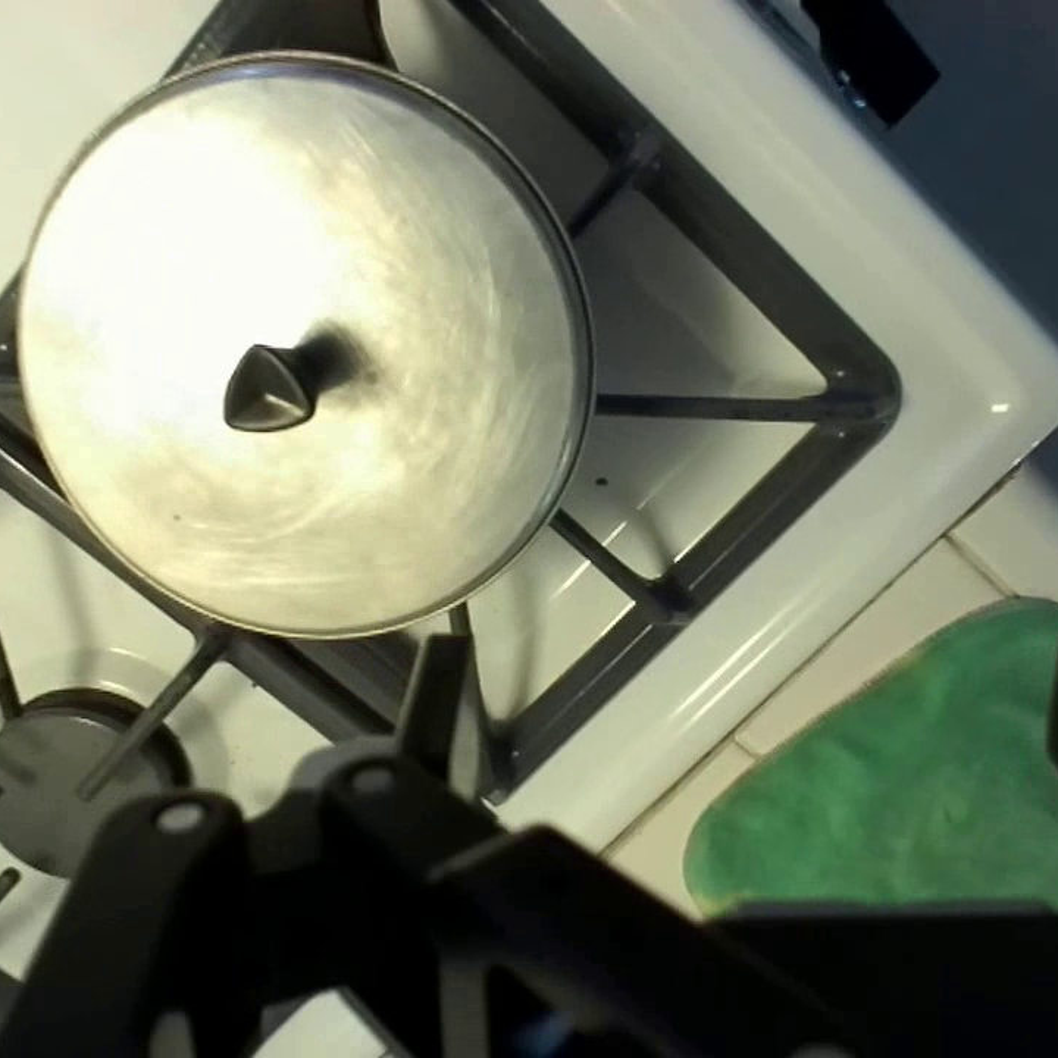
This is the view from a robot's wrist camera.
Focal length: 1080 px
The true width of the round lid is 16 cm.
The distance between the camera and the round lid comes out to 29 cm.
